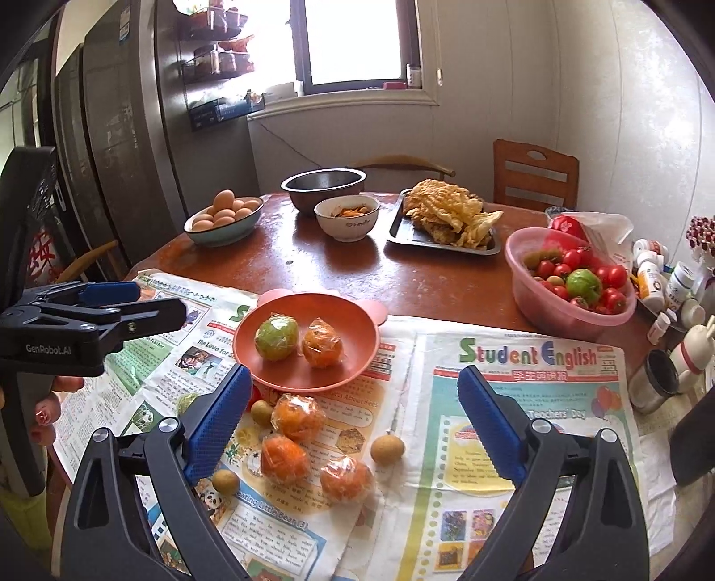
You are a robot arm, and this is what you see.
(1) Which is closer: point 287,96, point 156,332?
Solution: point 156,332
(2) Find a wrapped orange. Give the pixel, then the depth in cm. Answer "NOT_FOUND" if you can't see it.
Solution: 323,343, 24.8 centimetres
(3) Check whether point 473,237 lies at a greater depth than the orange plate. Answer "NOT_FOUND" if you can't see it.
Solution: yep
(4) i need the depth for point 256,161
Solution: 119.5 centimetres
